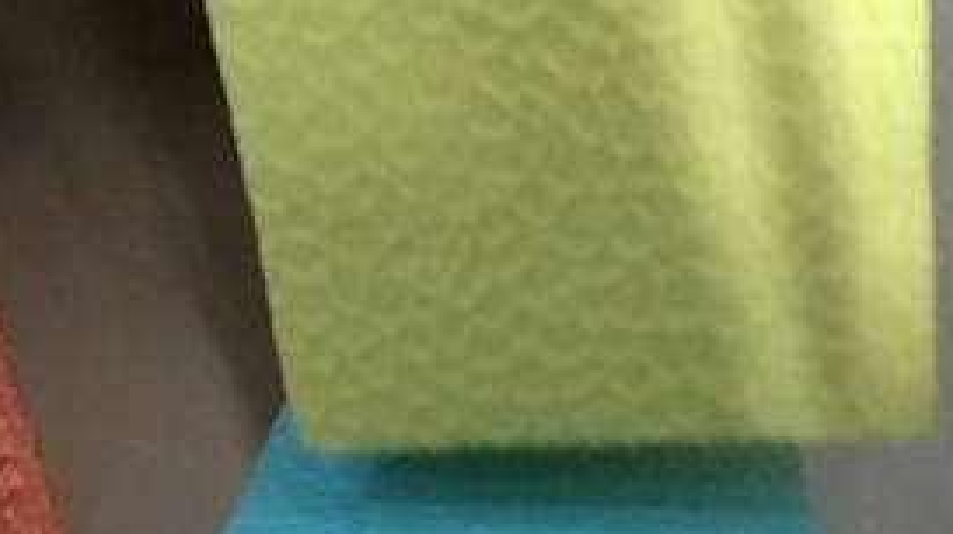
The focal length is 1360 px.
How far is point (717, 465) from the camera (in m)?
0.145
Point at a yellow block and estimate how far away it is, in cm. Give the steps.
Position in the image: (570, 19)
Edge pixels: (233, 95), (927, 76)
Size in pixels = √((927 - 233)² + (95 - 76)²) = 694 px
Actual size ≈ 5.8 cm
Distance = focal length · actual size / size in pixels = 1360 · 5.8 / 694 = 11.4 cm
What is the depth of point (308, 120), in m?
0.115
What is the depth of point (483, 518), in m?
0.138
